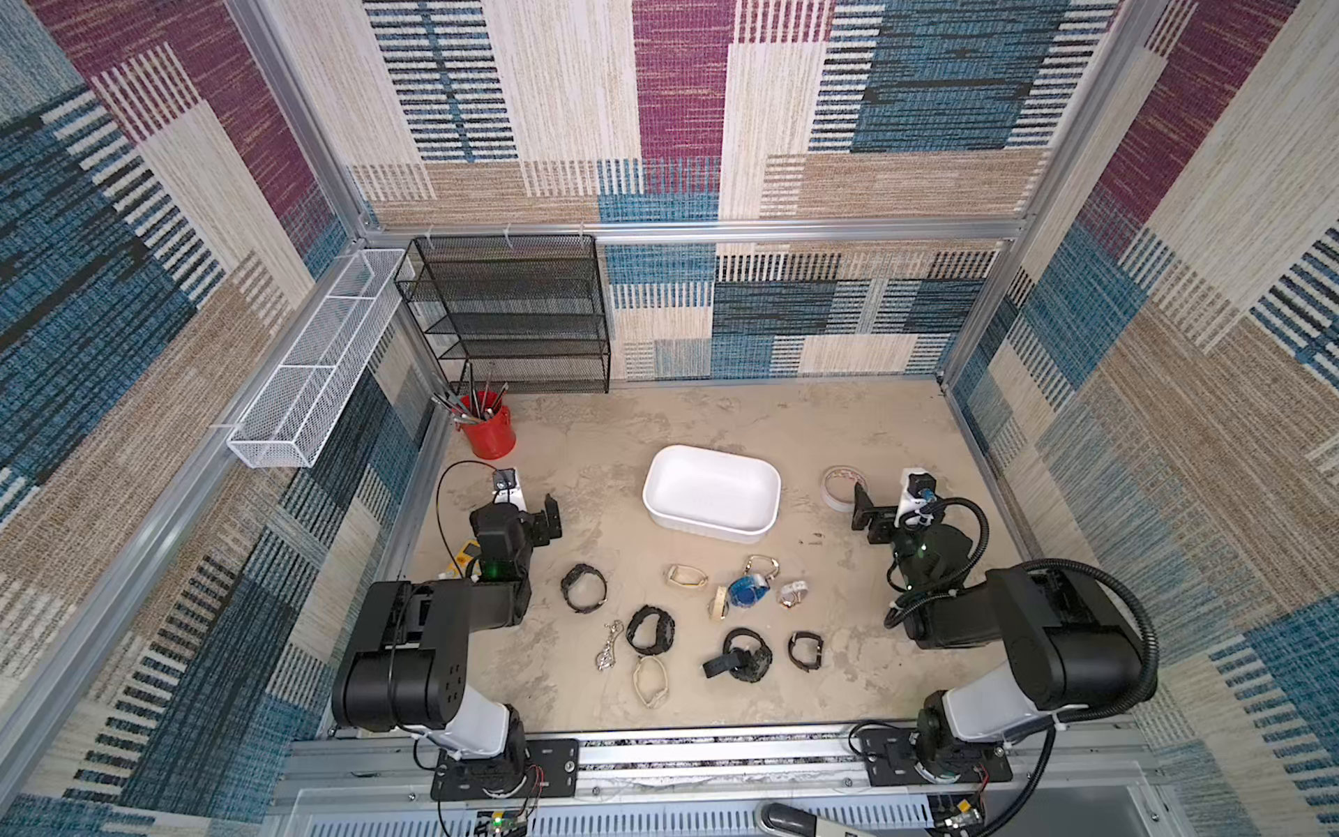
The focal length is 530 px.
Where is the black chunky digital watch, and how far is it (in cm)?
(648, 631), 87.2 cm
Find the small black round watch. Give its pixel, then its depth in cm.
(805, 648), 85.8 cm
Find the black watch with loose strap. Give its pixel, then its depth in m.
(749, 658), 0.808 m
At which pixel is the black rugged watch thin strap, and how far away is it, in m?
(584, 588), 0.923 m
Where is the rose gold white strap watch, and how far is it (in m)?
(789, 596), 0.900 m
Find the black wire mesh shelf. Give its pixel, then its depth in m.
(517, 309), 1.116 m
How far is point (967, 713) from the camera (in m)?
0.625
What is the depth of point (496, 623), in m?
0.650
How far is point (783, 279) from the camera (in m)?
1.070
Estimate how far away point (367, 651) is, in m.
0.467
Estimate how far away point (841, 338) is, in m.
1.190
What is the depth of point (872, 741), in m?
0.768
